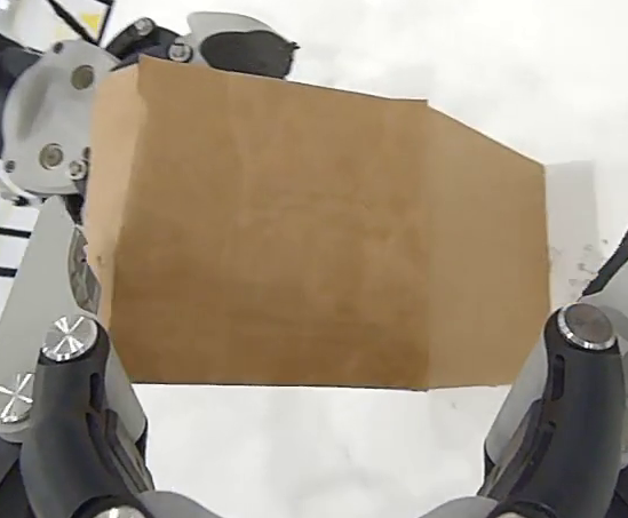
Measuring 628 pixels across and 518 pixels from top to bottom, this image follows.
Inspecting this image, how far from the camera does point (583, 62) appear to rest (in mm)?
201

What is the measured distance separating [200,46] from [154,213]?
0.133 meters

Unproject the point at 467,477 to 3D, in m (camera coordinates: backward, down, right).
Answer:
(-0.223, 0.086, 0.056)

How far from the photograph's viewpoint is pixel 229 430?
13.41 inches

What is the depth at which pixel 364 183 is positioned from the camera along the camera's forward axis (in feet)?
0.498

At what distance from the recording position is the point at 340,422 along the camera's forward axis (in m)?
0.277

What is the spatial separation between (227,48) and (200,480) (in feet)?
0.837

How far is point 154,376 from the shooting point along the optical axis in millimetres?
135

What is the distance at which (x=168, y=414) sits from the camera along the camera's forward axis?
0.392 meters

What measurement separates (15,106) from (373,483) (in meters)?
0.233

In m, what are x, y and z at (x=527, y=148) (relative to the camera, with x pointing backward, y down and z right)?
(-0.216, -0.042, 0.082)

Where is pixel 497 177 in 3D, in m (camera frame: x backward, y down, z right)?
(-0.186, -0.026, 0.059)

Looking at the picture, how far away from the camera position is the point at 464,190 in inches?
6.80

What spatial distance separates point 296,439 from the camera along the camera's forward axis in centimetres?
29.7

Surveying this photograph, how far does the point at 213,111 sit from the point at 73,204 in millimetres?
151

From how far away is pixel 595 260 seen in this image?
7.62 inches

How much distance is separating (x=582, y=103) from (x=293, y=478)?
0.224m

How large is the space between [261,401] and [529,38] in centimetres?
23.4
